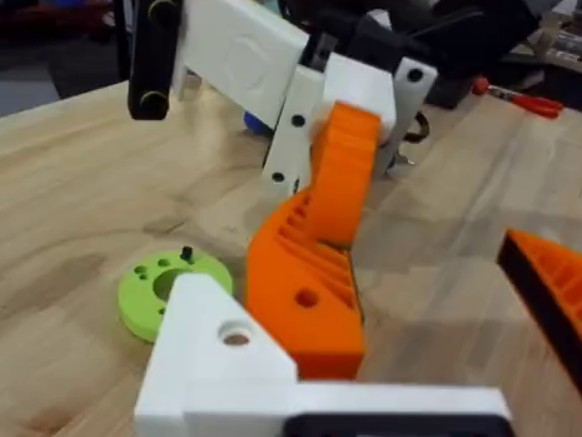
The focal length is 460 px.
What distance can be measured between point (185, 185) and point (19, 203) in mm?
162

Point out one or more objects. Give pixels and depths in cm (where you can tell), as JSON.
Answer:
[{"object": "lime-green disc", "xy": [167, 288]}, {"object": "holder", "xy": [140, 313], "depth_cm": 33.0}, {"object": "tabletop", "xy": [9, 244], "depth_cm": 40.0}]

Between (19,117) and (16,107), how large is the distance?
2.835 feet

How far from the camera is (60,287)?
0.367 meters

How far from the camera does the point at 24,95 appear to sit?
1370 mm

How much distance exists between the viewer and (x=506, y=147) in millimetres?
683

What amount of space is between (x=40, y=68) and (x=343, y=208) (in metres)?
1.705

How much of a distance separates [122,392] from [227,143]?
1.195 feet

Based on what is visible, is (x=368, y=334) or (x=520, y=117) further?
(x=520, y=117)

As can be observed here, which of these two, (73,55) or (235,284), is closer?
(235,284)

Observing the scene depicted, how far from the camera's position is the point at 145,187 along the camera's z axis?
0.494 meters

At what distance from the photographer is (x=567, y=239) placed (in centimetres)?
50.2

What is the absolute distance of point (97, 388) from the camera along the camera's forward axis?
0.300m

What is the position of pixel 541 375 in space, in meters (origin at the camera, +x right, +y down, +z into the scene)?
(0.194, 0.121, 0.350)

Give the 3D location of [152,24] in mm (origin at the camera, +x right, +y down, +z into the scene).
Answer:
(-84, -117, 277)

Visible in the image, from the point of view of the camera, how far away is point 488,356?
359mm

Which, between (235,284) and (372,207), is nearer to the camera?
(235,284)

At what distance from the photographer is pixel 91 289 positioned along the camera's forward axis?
0.369 meters
